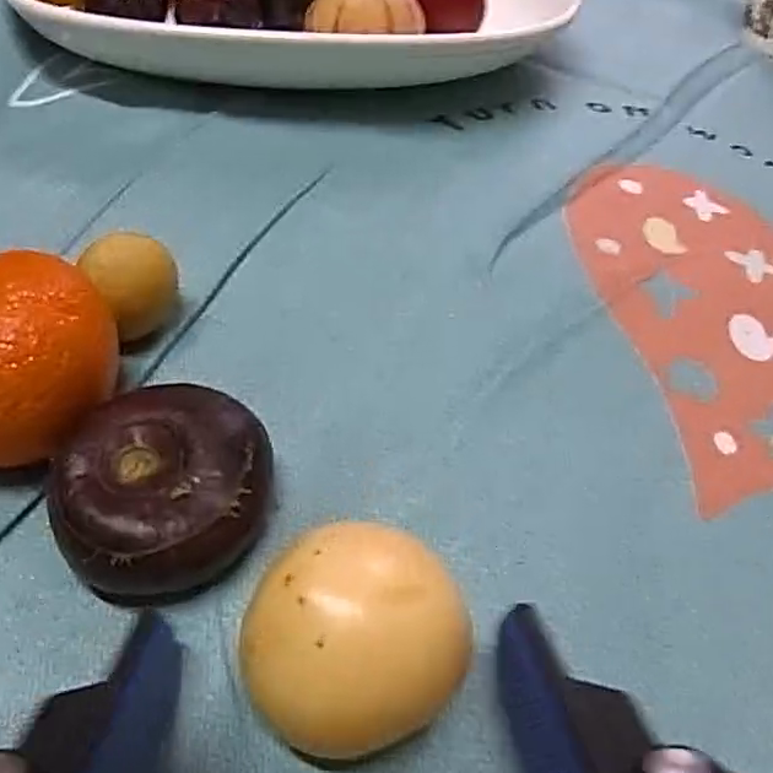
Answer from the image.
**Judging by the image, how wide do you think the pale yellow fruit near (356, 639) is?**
about 1.4 inches

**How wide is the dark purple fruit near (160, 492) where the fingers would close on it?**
about 1.6 inches

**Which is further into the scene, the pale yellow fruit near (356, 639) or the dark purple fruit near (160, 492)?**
the dark purple fruit

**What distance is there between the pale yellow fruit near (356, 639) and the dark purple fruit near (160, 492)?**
about 1.8 inches

